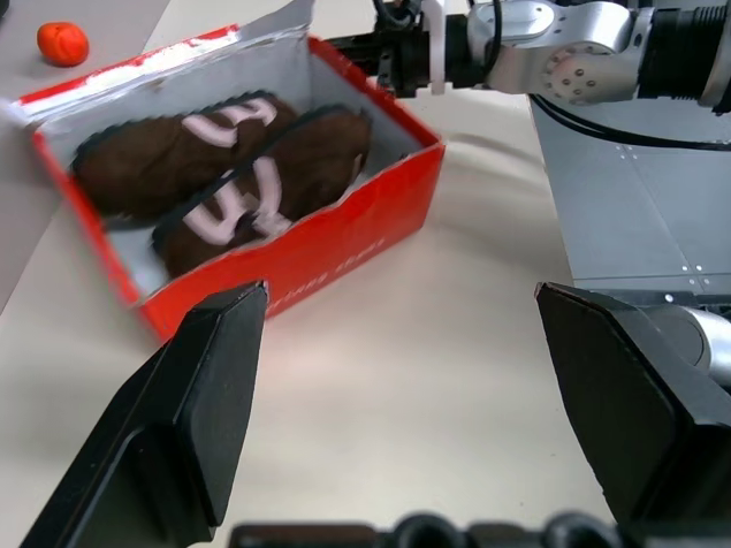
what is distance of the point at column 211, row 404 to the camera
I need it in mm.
68 mm
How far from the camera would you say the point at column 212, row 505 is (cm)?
6.8 cm
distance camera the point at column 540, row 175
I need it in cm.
38.0 cm
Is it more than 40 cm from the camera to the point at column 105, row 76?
no
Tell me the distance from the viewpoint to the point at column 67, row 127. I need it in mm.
296 mm
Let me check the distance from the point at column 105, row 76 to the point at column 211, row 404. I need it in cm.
31.6 cm
